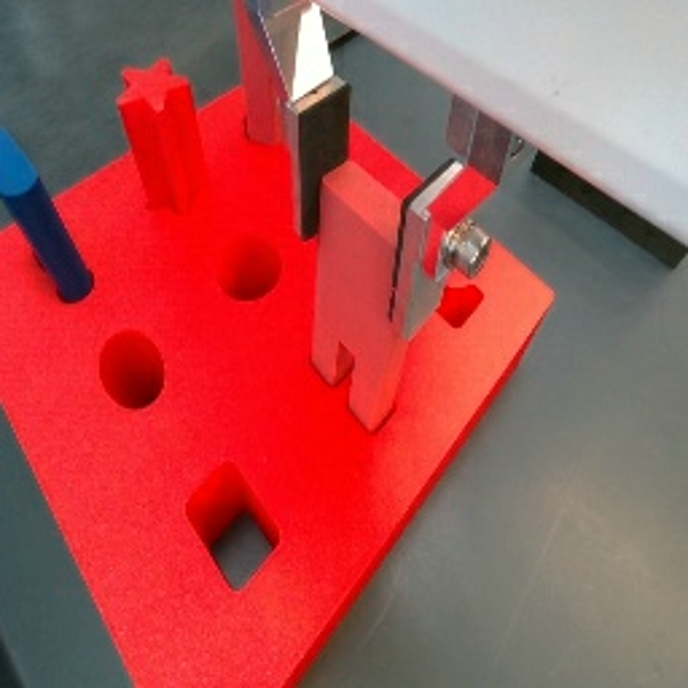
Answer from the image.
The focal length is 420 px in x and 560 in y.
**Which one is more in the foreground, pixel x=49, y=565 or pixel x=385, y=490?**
pixel x=385, y=490

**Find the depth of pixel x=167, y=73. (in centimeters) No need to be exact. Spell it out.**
twenty-one centimetres

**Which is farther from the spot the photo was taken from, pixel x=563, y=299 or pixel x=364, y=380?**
pixel x=563, y=299

